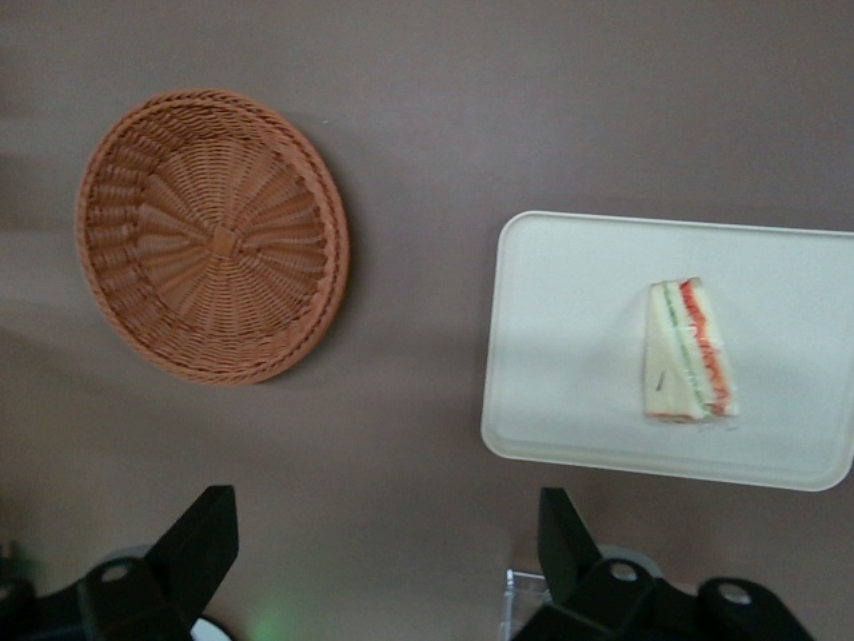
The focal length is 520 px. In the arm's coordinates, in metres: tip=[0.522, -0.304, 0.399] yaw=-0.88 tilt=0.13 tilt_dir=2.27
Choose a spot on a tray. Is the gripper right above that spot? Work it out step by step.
Tray: at (577, 273)
Spot straight below the gripper: (465, 314)
Error right in the image ~ 0.114 m
Error up in the image ~ 0.043 m
Image right, in the arm's axes = (cos(yaw), sin(yaw)) = (cos(-0.88), sin(-0.88)) = (0.637, -0.771)
Image up, in the arm's axes = (-sin(yaw), cos(yaw)) = (0.771, 0.637)
Move = error right * image right + error up * image up = 0.114 * (0.637, -0.771) + 0.043 * (0.771, 0.637) = (0.106, -0.061) m
New position = tip + move = (0.522, -0.304) + (0.106, -0.061) = (0.628, -0.365) m
Length of the move = sqrt(0.106**2 + (-0.061)**2) = 0.122 m
Lined up (within 0.02 m)? 0.122 >= 0.02, so no
